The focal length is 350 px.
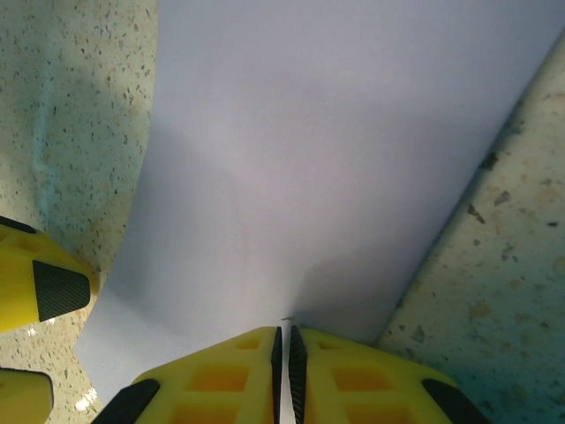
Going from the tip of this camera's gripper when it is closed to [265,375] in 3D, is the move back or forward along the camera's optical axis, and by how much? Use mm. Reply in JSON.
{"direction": "back", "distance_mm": 29}

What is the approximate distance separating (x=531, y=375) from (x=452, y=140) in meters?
0.05

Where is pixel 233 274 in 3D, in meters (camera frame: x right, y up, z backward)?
(-0.015, -0.018, -0.105)

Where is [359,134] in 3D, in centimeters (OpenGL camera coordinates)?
(1.7, 1.8, -7.9)

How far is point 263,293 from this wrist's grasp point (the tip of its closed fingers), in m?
0.01

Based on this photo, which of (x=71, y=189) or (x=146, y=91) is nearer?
(x=146, y=91)

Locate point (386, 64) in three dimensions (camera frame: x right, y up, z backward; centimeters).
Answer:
(2.2, 3.3, -7.4)

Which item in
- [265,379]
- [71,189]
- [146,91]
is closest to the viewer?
[265,379]

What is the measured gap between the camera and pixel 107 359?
15.2 cm

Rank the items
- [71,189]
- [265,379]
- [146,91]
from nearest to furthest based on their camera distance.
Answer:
[265,379]
[146,91]
[71,189]

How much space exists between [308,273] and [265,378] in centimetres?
3.2

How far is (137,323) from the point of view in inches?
5.38

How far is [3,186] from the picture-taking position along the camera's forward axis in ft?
0.67

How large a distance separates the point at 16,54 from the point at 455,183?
0.22 m

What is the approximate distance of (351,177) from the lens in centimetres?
8.1

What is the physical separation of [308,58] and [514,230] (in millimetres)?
59

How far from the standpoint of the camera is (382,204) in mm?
77

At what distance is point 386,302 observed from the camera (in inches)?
3.10

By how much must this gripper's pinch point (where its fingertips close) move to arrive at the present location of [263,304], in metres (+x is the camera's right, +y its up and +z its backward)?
(-0.007, 0.009, -0.006)

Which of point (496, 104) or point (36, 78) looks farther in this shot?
point (36, 78)

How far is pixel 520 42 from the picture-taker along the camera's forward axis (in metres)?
0.06

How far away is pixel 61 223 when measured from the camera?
16.6 cm

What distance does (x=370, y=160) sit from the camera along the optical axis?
0.256 feet

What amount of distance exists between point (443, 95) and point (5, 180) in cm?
23.6

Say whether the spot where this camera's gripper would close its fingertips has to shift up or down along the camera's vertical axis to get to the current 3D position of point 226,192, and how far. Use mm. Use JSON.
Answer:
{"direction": "up", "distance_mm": 42}

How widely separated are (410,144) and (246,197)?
0.05 meters
